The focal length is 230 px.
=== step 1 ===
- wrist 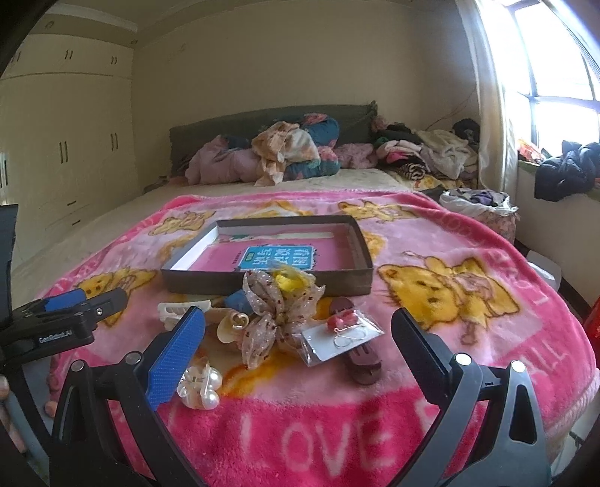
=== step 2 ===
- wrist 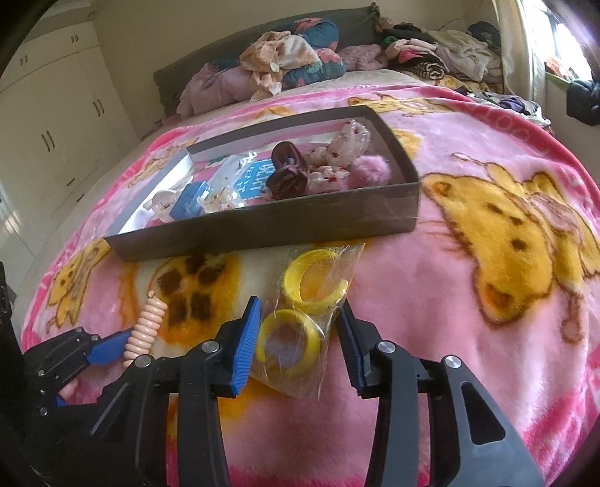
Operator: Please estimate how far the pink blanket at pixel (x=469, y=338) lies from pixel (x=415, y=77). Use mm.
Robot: 1541 millimetres.
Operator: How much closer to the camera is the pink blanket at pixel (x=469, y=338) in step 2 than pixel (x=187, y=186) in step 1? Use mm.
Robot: 1483 millimetres.
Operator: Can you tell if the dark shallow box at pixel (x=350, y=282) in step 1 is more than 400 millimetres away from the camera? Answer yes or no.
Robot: No.
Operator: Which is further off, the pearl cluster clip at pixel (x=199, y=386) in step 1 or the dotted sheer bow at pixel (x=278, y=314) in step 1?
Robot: The dotted sheer bow.
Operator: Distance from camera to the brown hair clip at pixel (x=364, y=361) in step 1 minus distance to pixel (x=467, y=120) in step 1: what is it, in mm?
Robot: -1266 millimetres.
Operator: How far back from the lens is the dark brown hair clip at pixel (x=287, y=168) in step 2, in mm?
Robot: 161 millimetres.
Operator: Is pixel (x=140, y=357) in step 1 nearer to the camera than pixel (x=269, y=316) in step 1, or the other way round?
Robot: Pixel (x=140, y=357) in step 1.
